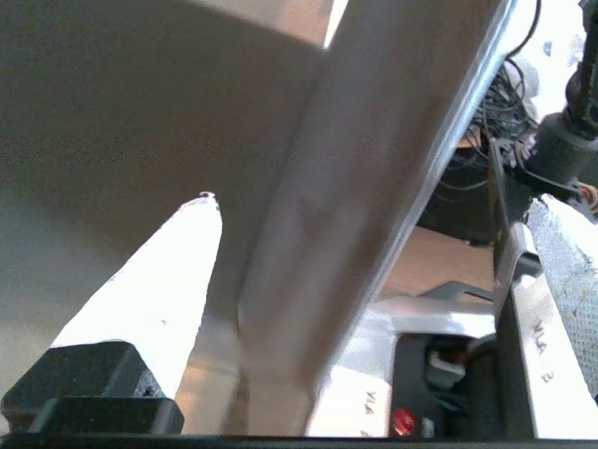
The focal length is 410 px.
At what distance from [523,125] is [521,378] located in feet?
2.83

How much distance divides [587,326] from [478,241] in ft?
3.59

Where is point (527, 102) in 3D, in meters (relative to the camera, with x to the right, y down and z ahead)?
(0.597, -0.319, 1.001)

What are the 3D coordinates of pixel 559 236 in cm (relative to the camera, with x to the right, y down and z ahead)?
(7.1, 0.3, 10.3)

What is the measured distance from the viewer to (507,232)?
0.46 metres

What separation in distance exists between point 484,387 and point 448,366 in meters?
0.13

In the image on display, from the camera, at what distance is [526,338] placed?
365 millimetres

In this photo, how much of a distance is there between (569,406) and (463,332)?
30.8 cm

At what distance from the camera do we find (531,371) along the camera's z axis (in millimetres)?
342

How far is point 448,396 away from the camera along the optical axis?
532 mm

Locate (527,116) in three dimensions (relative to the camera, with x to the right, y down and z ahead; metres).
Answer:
(0.599, -0.283, 1.004)

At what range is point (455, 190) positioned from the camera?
993 millimetres

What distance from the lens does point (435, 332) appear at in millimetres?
597

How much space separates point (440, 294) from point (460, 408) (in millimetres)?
194

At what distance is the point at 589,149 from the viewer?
0.46 meters

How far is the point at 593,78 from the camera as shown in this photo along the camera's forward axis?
1.328 ft

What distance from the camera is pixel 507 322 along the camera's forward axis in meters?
0.41
